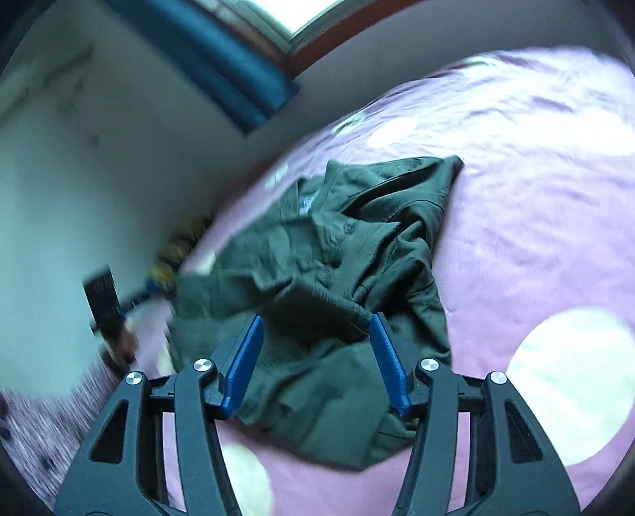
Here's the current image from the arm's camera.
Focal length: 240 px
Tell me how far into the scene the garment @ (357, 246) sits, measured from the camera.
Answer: Roughly 0.228 m.
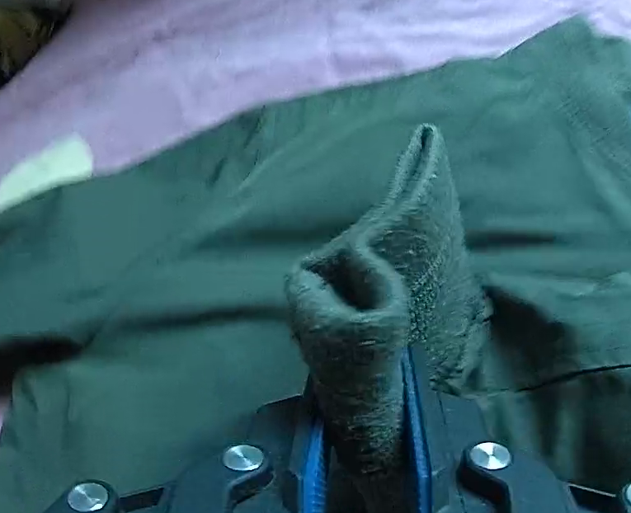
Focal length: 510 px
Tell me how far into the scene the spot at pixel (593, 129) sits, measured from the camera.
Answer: Roughly 0.203 m.
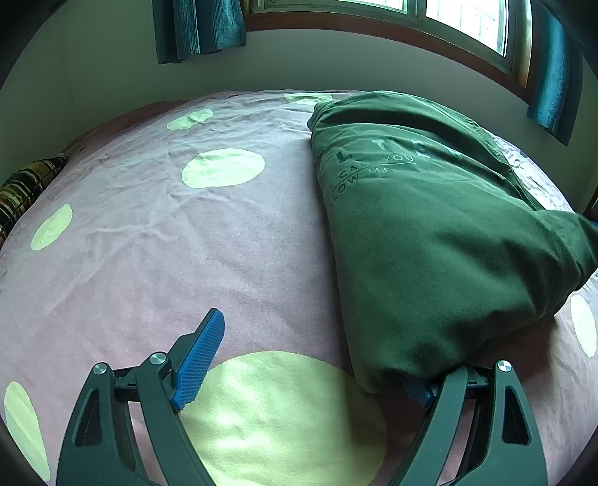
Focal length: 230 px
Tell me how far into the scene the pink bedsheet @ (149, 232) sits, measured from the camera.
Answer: Roughly 0.184 m.
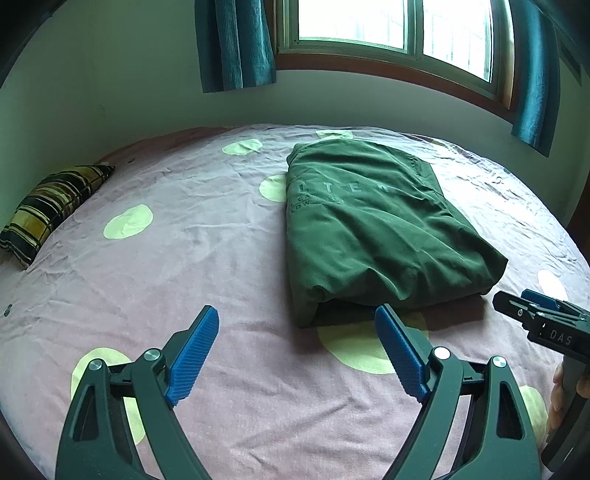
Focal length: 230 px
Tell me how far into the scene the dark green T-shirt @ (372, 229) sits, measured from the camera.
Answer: Roughly 0.203 m.
